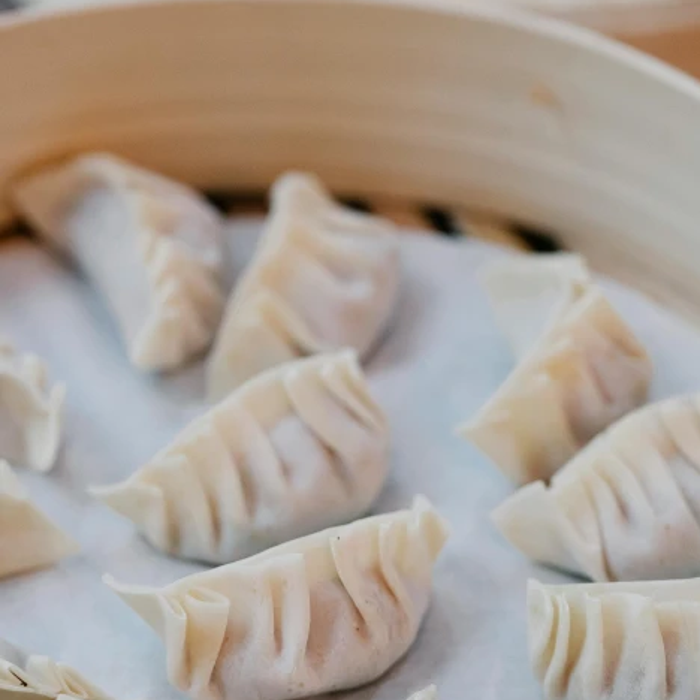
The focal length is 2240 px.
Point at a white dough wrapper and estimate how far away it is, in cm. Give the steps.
Position in the image: (296, 612)
Opposite edges: (168, 657), (446, 537)
Apparent span = sqrt((446 - 168)**2 + (657 - 537)**2) = 303 px
Physical span ~ 7.0 cm
Distance from the camera = focal length * physical span / apparent span = 2240 * 7.0 / 303 = 51.7 cm
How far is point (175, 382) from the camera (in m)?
0.61
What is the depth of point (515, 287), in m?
0.61
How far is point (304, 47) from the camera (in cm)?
64.8
